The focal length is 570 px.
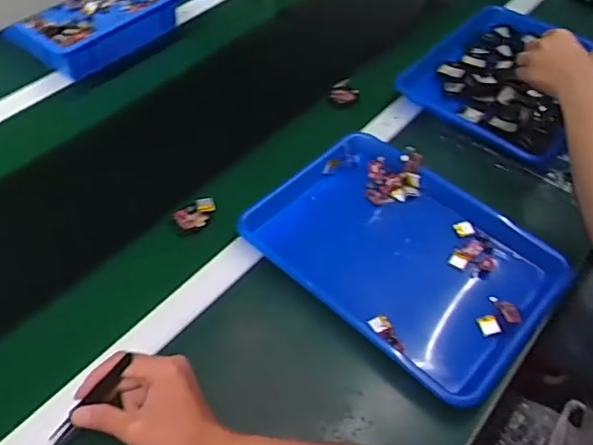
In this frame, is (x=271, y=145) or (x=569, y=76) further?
(x=271, y=145)

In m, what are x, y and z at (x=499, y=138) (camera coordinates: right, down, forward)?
(0.273, -0.114, 0.764)

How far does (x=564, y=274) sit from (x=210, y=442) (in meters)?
0.431

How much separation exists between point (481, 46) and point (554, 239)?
1.154ft

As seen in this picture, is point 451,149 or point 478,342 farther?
point 451,149

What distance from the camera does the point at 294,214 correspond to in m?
0.702

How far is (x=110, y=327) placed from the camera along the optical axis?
0.616m

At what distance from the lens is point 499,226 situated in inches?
27.25

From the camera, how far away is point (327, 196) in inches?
28.87

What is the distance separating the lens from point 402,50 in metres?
1.166

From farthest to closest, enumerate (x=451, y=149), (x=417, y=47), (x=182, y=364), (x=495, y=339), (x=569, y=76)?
(x=417, y=47)
(x=451, y=149)
(x=569, y=76)
(x=495, y=339)
(x=182, y=364)

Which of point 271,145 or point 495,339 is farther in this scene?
point 271,145

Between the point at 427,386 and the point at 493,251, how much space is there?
21.5cm

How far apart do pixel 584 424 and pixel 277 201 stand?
1.894ft

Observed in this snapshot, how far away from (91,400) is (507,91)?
0.691 metres

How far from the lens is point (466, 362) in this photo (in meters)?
0.609

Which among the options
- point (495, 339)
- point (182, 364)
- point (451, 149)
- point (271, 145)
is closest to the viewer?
point (182, 364)

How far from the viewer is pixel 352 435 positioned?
55.3cm

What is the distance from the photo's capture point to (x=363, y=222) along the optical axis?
2.337 ft

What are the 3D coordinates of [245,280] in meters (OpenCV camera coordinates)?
(-0.056, 0.063, 0.622)

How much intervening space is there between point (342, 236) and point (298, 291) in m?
0.110

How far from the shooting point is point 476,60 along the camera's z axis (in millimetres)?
919

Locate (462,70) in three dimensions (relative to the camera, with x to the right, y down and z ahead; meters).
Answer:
(0.246, -0.226, 0.840)
